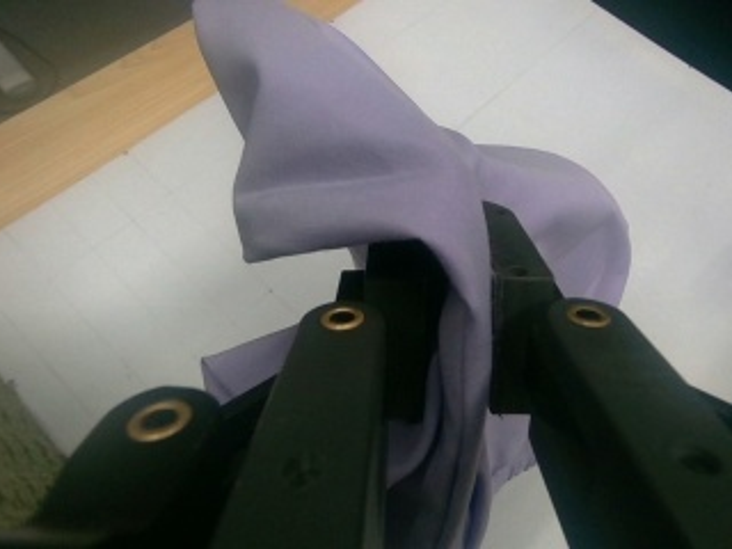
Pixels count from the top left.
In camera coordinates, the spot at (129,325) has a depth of 31.4 cm.
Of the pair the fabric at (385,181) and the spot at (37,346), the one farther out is the spot at (37,346).
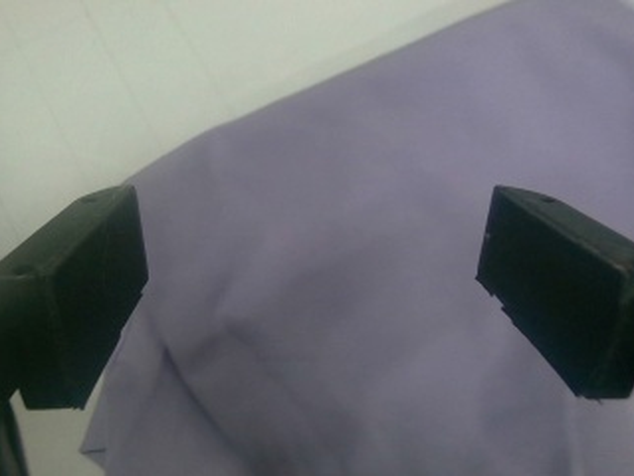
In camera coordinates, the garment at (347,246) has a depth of 14.5 cm.
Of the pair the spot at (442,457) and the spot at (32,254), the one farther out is the spot at (442,457).
